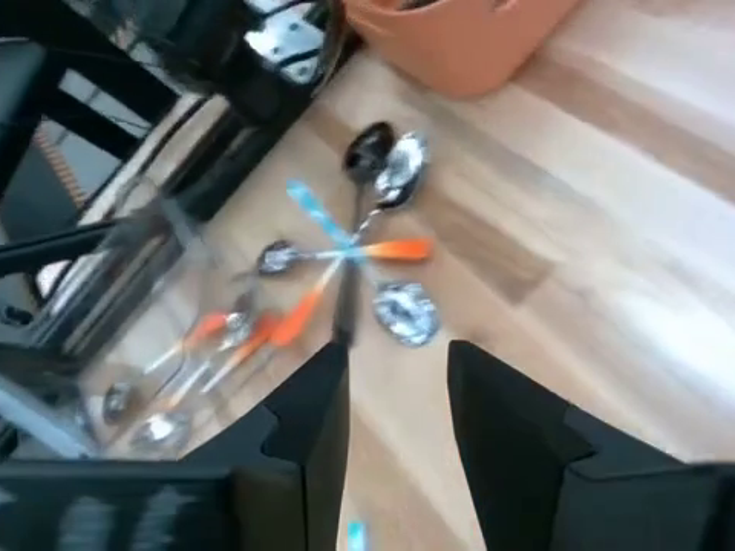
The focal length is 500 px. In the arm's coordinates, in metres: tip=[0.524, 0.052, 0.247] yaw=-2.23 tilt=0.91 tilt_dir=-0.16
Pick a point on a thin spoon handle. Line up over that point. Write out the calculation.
Thin spoon handle: at (351, 527)
Going straight down, the gripper lands at: (581, 444)
Error right in the image ≈ -0.156 m
Error up in the image ≈ -0.048 m
Image right, in the arm's axes = (cos(yaw), sin(yaw)) = (cos(-2.23), sin(-2.23)) = (-0.612, -0.790)
Image up, in the arm's axes = (-sin(yaw), cos(yaw)) = (0.790, -0.612)
Move = error right · image right + error up · image up = -0.156 · (-0.612, -0.790) + (-0.048) · (0.790, -0.612) = (0.058, 0.153) m
Goal = tip + move = (0.524, 0.052) + (0.058, 0.153) = (0.582, 0.205) m
Distance to move = √(0.058² + 0.153²) = 0.164 m
Lined up already (within 0.02 m)? 0.164 ≥ 0.02, so no
